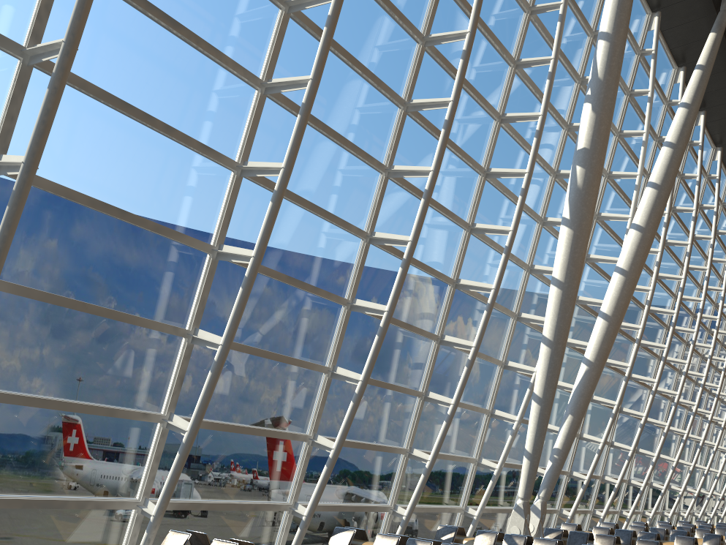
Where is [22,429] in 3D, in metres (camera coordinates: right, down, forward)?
(-3.66, 1.68, 6.78)

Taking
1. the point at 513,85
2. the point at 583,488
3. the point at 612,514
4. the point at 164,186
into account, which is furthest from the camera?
the point at 612,514

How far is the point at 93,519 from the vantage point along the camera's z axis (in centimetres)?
747

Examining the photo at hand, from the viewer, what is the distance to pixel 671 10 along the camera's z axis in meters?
17.6

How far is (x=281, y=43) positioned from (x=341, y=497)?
717cm

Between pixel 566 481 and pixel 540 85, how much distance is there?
1073 cm

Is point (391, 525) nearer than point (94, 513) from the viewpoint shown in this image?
No

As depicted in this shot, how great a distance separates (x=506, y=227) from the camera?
12.1 metres

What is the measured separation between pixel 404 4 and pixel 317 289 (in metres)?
4.69

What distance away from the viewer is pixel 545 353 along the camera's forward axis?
12363mm

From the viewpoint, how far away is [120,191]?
7385mm

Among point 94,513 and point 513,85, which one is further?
point 513,85

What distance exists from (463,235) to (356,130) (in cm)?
351

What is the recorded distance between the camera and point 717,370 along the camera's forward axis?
28462 mm

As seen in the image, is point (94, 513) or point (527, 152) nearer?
point (94, 513)

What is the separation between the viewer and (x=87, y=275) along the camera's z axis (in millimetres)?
7181

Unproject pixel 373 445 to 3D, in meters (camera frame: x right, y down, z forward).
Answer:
(0.18, 3.05, 11.14)

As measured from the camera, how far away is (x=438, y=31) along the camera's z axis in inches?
444

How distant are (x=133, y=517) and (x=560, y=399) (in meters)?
12.2

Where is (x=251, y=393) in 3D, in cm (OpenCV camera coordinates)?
(-160, 173, 907)

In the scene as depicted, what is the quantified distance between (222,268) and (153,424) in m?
2.19

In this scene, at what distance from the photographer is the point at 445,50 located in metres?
11.5

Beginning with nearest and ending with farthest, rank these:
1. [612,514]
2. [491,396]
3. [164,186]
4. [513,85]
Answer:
[164,186]
[513,85]
[491,396]
[612,514]
